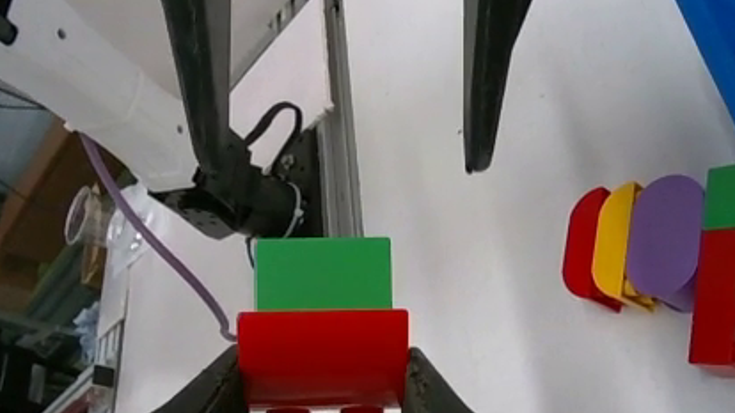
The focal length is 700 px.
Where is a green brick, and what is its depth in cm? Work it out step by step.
Pixel: (304, 273)
Opposite edges: (256, 274), (391, 274)
Size in the image = 391 - 256 = 135 px
True size ≈ 3.1 cm
Distance from the camera = focal length × true size / size in the image = 700 × 3.1 / 135 = 16.1 cm
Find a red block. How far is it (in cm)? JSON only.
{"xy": [730, 327], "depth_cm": 30.3}
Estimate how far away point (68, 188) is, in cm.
408.4
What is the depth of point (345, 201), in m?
0.636
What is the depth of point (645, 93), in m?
0.411
